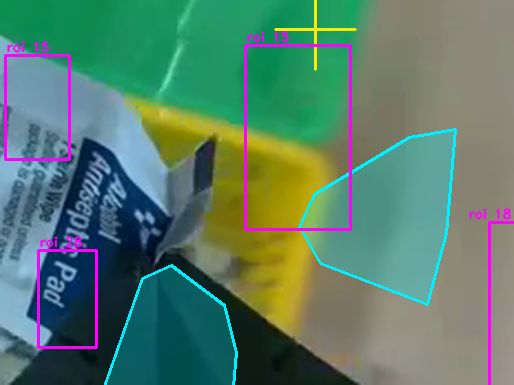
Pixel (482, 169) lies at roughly 266mm from the camera.
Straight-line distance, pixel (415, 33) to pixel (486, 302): 96mm.
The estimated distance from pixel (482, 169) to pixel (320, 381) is 209mm.
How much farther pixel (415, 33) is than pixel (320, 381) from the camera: 205mm.
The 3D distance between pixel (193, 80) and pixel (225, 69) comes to 12mm.
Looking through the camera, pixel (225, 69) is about 263mm away.
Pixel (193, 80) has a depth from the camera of 261mm.
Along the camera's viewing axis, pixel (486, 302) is 255mm out.
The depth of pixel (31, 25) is 260mm.
